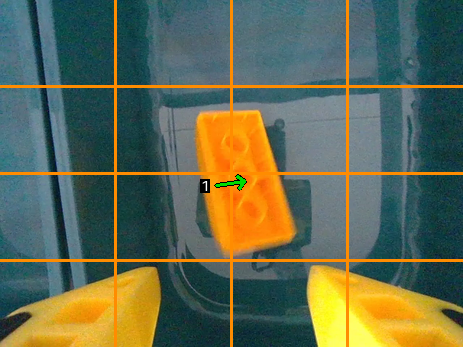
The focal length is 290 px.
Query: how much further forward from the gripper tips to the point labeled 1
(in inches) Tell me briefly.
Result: Something like 1.5 inches.
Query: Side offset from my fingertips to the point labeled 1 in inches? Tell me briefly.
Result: Around 0.2 inches right.
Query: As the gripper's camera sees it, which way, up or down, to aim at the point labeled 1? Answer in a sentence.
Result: Go up.
